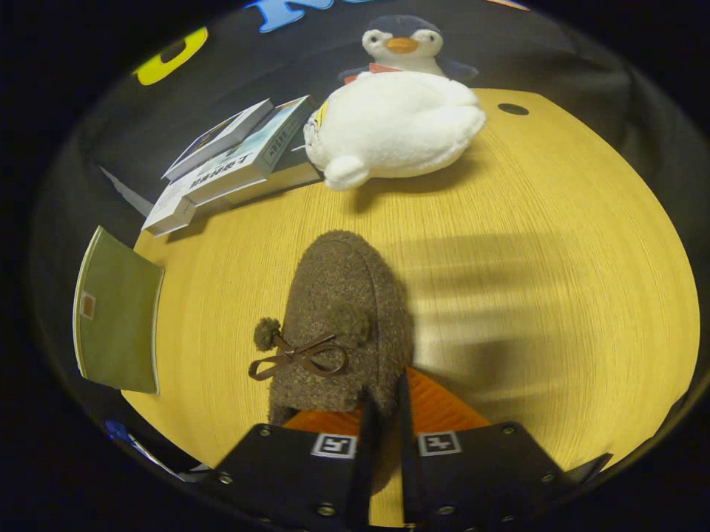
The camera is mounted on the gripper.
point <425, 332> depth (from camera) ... 6.9 in
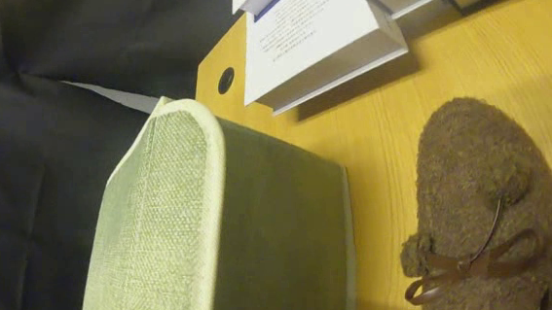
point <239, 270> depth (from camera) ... 6.5 in
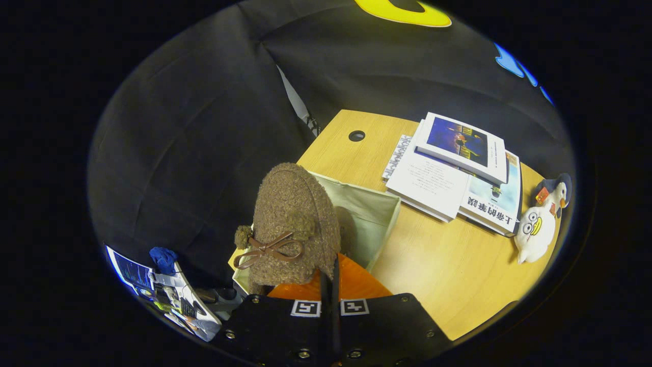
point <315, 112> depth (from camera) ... 33.2 in
